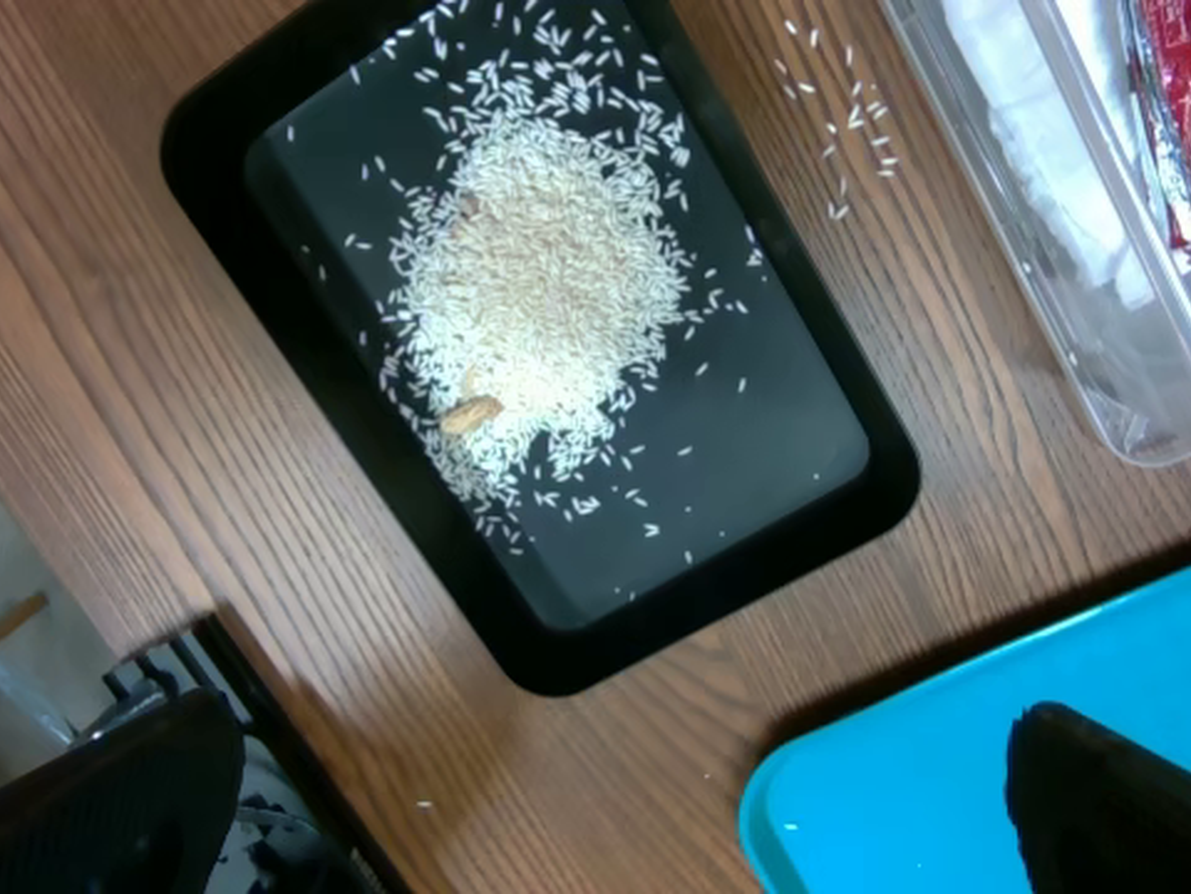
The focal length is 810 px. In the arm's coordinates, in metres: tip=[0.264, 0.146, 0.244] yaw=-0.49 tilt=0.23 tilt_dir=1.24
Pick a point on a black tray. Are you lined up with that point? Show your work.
Black tray: pixel (792, 483)
Going straight down, the gripper lands at: (651, 396)
Offset right in the picture ≈ 0.061 m
Offset up in the picture ≈ -0.036 m
Picture right, in the arm's axes = (cos(yaw), sin(yaw)) = (cos(-0.49), sin(-0.49)) = (0.882, -0.471)
Picture up, in the arm's axes = (-sin(yaw), cos(yaw)) = (0.471, 0.882)
Move = offset right × picture right + offset up × picture up = 0.061 × (0.882, -0.471) + (-0.036) × (0.471, 0.882) = (0.037, -0.060) m
New position = tip + move = (0.264, 0.146) + (0.037, -0.060) = (0.301, 0.086) m
Distance to move = √(0.037² + (-0.060)²) = 0.070 m
Lined up (within 0.02 m)? 0.070 ≥ 0.02, so no
